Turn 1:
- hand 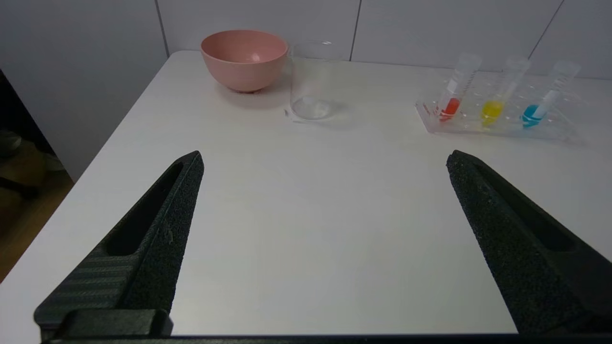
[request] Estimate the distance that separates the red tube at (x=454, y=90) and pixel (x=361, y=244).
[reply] 302 millimeters
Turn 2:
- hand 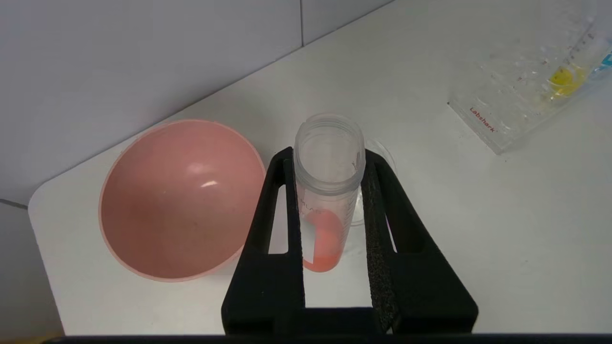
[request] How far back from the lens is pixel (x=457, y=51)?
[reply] 419 millimeters
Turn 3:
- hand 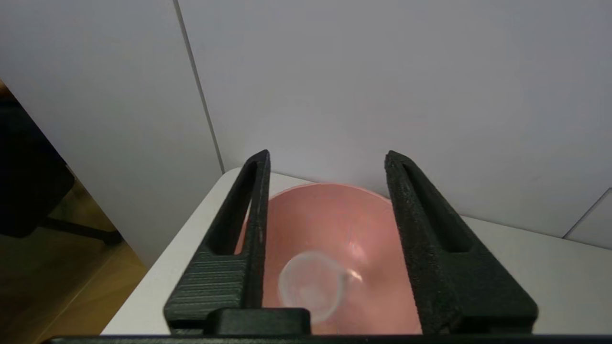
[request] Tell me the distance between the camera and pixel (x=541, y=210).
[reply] 306 millimeters
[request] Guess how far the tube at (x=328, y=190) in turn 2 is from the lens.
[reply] 116 millimeters
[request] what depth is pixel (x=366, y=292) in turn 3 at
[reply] 273 millimeters
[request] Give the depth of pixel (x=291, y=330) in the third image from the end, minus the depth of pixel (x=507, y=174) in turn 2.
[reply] -80 millimeters
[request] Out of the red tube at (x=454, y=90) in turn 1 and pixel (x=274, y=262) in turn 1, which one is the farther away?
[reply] The red tube at (x=454, y=90) in turn 1
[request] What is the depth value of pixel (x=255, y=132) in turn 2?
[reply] 383 millimeters
